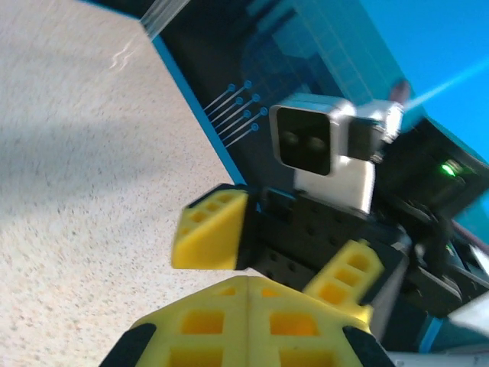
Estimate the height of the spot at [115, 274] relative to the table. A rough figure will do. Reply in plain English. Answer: Its height is 0 millimeters.
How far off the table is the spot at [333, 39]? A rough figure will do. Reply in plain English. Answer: It's 334 millimeters up.
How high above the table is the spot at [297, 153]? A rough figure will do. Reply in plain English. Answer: Its height is 296 millimeters.
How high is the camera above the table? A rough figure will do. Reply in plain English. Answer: It's 349 millimeters up.
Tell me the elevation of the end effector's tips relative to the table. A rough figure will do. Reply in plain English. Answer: I'd estimate 291 millimeters.
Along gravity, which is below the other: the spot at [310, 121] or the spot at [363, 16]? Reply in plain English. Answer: It's the spot at [310, 121].
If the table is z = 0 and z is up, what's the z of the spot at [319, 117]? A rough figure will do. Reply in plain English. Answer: It's 320 millimeters up.
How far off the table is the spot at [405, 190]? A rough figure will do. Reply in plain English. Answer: It's 334 millimeters up.
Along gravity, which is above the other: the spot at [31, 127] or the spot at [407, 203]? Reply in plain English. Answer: The spot at [407, 203] is higher.
